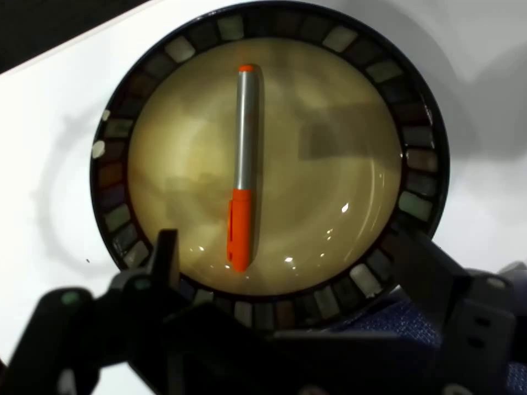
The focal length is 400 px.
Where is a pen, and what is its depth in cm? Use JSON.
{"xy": [242, 158], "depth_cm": 26.6}
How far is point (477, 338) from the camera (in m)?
0.086
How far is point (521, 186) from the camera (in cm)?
29.0
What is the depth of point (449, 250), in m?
0.312
